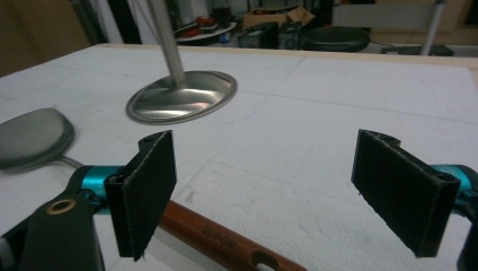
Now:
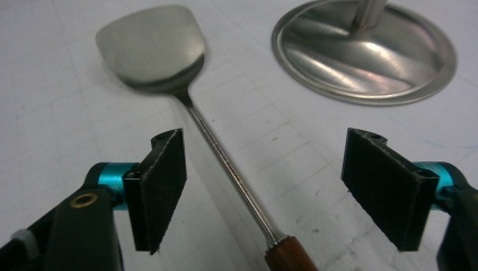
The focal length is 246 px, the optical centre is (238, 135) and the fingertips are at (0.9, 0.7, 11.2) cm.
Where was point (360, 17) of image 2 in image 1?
[174, 79]
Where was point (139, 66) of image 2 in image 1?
[15, 154]
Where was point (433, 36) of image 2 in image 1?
[220, 76]
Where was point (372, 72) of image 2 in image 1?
[192, 102]
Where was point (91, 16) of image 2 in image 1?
out of view
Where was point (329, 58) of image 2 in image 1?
[163, 104]
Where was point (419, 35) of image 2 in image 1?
[214, 77]
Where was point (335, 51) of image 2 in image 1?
[166, 99]
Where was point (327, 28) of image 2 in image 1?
[156, 90]
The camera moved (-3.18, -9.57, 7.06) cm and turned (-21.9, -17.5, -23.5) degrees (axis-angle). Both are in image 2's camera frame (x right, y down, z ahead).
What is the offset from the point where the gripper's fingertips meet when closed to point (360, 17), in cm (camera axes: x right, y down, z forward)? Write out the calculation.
Same point in image 1: (174, 79)
Lens distortion: small
Without the rotation = (174, 79) rotated by (21.9, 17.5, 23.5) degrees = (299, -41)
Shift in x = 299 - 360 = -61 px
Pixels from centre = 299 - 238 = 61 px
Depth = (focal length * move right - pixels from centre * move ahead) / shift = (246 * (-3.18) - 61 * 7.06) / (-61) = (-782.28 - 430.66) / (-61) = -1212.94 / (-61) = 19.9 cm
Right of the camera = (x - centre x) * depth / focal length = (360 - 238) * 19.9 / 246 = 9.9 cm
Down from the camera = (y - centre y) * depth / focal length = (17 - 135) * 19.9 / 246 = -9.5 cm
Offset = (right, down, depth) - fingertips = (9.9, -9.5, 19.9) - (0.9, 0.7, 11.2) = (9.0, -10.2, 8.7) cm
Between the fingers? no
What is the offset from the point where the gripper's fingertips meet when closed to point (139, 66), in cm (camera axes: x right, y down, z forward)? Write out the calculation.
Same point in image 1: (15, 154)
Lens distortion: small
Without the rotation = (15, 154) rotated by (21.9, 17.5, 23.5) degrees = (137, -5)
Shift in y = -5 - 66 = -71 px
Pixels from centre = -5 - 135 = -140 px
Depth = (focal length * move down - pixels from centre * move ahead) / shift = (246 * (-9.57) - (-140) * 7.06) / (-71) = (-2354.22 - (-988.4)) / (-71) = -1365.82 / (-71) = 19.2 cm
Right of the camera = (x - centre x) * depth / focal length = (139 - 238) * 19.2 / 246 = -7.7 cm
Down from the camera = (y - centre y) * depth / focal length = (66 - 135) * 19.2 / 246 = -5.4 cm
Offset = (right, down, depth) - fingertips = (-7.7, -5.4, 19.2) - (0.9, 0.7, 11.2) = (-8.6, -6.1, 8.0) cm
Between the fingers? no
